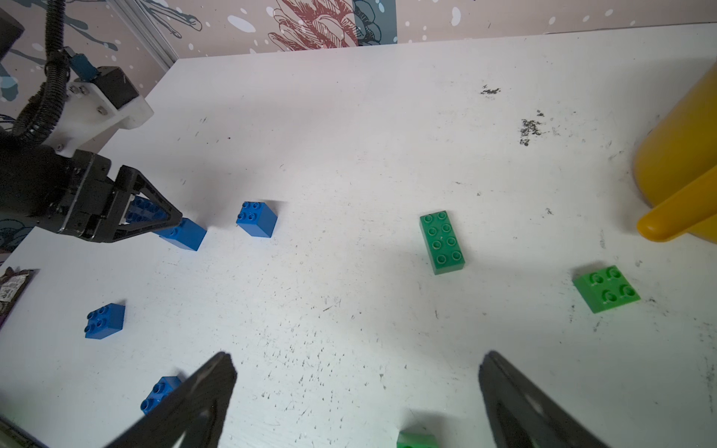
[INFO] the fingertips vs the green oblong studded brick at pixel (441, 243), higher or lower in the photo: Lower
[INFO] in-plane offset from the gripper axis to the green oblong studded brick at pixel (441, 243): Right by 92 mm, then down by 58 mm
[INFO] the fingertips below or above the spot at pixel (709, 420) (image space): Above
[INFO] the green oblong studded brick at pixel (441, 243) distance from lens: 281 mm
